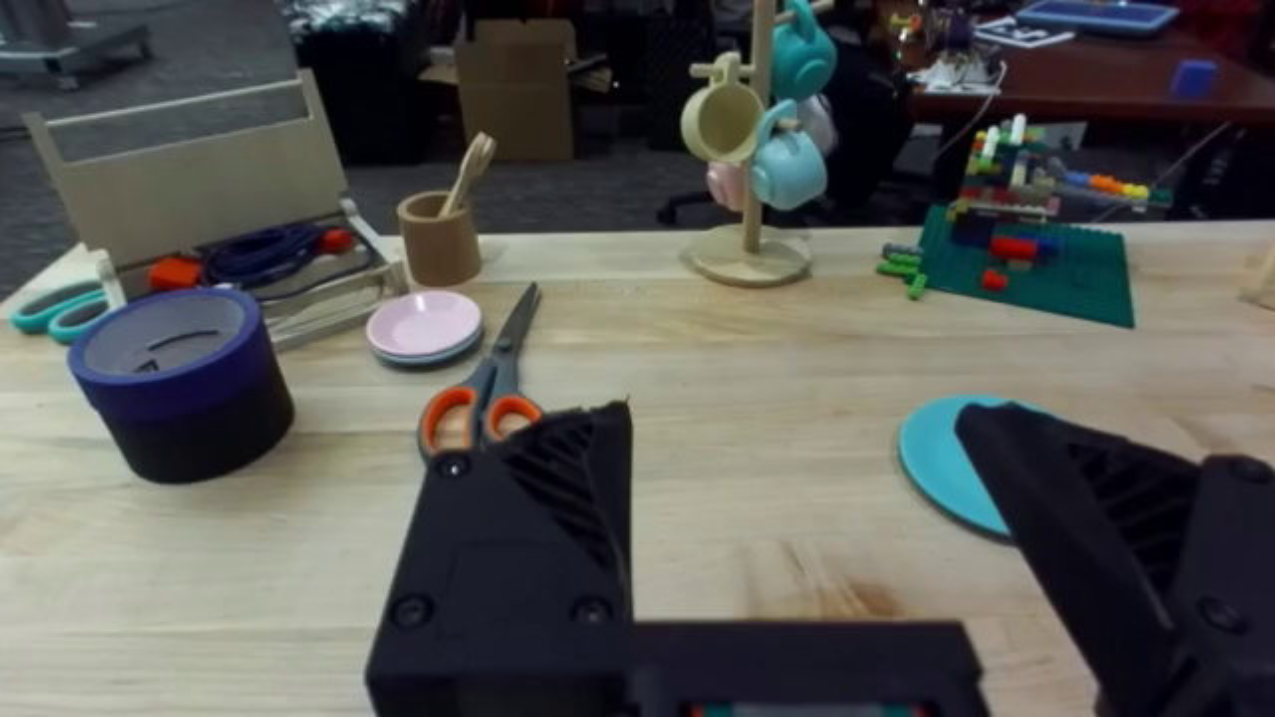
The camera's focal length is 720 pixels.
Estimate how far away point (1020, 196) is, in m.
0.577
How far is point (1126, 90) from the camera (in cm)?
132.4
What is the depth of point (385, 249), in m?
0.585
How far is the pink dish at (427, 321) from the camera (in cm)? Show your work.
Actual span ≈ 8.1 cm
Edge pixels: (367, 323), (481, 323)
Span in the image = 481 - 367 = 114 px
Depth = focal length · actual span / span in the image = 720 · 8.1 / 114 = 51.2 cm
